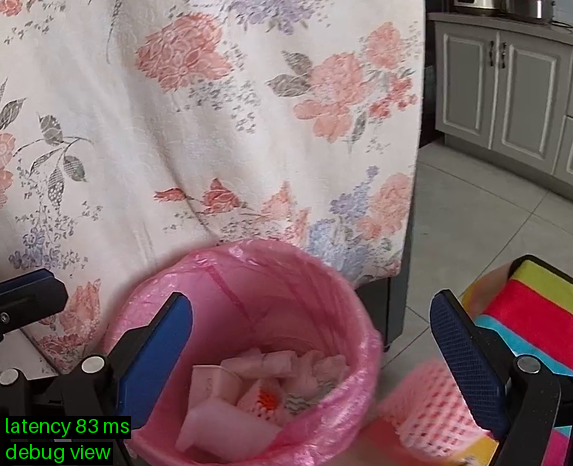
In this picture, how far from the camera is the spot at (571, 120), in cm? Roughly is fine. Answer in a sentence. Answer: The range from the camera to the spot at (571, 120) is 99 centimeters.
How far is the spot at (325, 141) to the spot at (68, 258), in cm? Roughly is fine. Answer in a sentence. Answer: The real-world distance between the spot at (325, 141) and the spot at (68, 258) is approximately 32 centimeters.
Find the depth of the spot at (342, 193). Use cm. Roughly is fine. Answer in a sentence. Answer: The distance between the lens and the spot at (342, 193) is 46 centimeters.
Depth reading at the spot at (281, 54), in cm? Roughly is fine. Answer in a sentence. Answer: The camera is separated from the spot at (281, 54) by 32 centimeters.
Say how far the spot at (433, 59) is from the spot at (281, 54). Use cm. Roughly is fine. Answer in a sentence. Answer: A straight line from the spot at (433, 59) to the spot at (281, 54) would be 176 centimeters long.
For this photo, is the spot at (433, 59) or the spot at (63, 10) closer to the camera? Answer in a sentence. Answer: Weighing the spot at (433, 59) against the spot at (63, 10) for camera distance, the nearer is the spot at (63, 10).
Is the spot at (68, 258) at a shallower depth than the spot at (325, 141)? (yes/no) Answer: yes
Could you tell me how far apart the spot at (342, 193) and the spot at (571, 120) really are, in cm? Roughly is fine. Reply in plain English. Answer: Straight-line distance, the spot at (342, 193) to the spot at (571, 120): 134 centimeters.
